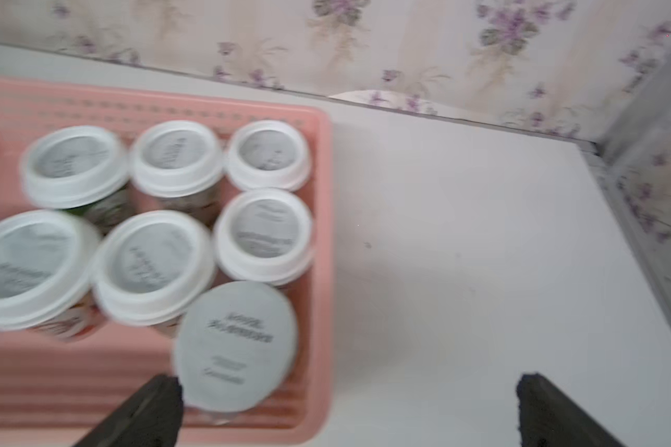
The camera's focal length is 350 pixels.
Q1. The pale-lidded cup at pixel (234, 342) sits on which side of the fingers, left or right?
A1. Left

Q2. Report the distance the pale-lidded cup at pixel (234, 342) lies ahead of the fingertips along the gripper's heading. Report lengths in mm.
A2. 90 millimeters

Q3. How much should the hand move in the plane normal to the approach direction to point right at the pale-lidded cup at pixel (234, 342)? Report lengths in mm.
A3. 63 millimeters left; 83 millimeters down

